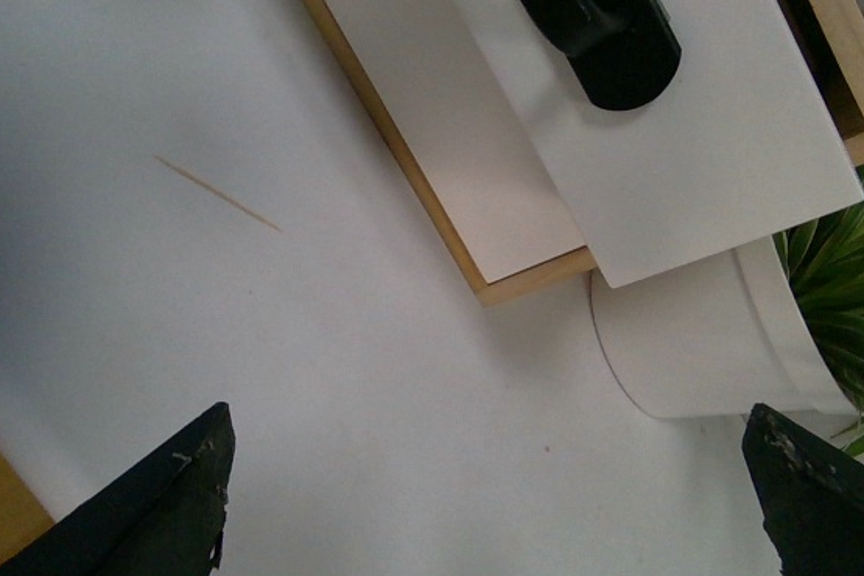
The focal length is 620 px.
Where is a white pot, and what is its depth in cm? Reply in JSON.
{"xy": [707, 338], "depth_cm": 38.7}
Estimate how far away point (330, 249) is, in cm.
29.1
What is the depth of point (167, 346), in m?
0.219
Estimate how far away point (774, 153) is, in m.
0.174
